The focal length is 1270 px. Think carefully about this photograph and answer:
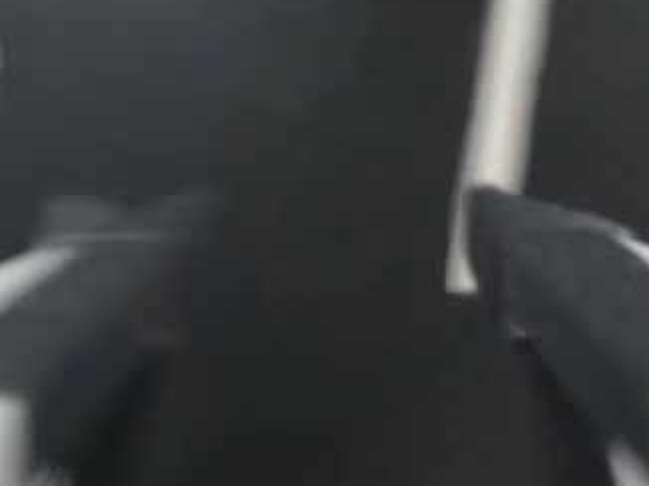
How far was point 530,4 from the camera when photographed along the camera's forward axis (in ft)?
1.25

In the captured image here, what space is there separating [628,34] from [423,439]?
141 millimetres

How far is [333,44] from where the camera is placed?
14.55 inches

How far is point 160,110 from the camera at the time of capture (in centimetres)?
35.6

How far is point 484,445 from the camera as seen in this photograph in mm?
335

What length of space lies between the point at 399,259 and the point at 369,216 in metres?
0.01

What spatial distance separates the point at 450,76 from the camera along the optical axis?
14.59 inches

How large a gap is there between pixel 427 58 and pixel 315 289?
0.08m

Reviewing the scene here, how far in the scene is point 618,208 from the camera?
0.36 metres

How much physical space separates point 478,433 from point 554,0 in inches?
5.35

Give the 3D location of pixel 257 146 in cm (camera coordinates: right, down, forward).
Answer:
(-1.9, -2.7, 35.6)

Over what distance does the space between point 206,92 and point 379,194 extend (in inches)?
2.24

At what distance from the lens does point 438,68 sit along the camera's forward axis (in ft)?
1.22

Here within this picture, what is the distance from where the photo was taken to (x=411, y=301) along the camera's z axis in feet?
1.14

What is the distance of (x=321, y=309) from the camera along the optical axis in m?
0.34

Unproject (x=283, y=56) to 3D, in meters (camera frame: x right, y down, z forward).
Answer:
(-0.012, -0.054, 0.367)

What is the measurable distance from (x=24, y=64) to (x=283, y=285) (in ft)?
0.32

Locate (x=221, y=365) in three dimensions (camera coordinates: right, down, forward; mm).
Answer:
(-27, 32, 335)
